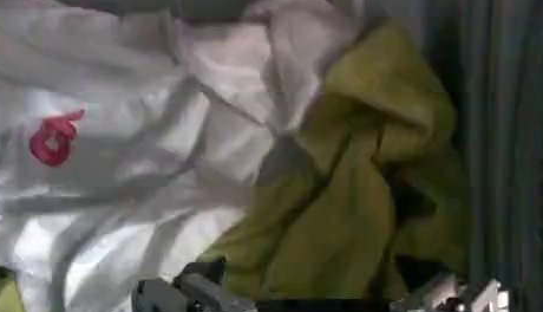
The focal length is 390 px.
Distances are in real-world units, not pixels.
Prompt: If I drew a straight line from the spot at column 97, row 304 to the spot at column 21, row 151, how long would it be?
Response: 16.0 centimeters

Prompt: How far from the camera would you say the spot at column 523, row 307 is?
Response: 21.2 centimeters

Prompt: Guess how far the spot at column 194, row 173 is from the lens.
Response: 37.1 centimeters

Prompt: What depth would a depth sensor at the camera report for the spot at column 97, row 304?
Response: 34.0 centimeters

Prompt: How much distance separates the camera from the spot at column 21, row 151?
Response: 37.5 centimeters

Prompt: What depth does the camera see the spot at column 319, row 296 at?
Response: 31.7 centimeters

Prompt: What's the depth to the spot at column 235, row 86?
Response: 33.2 centimeters

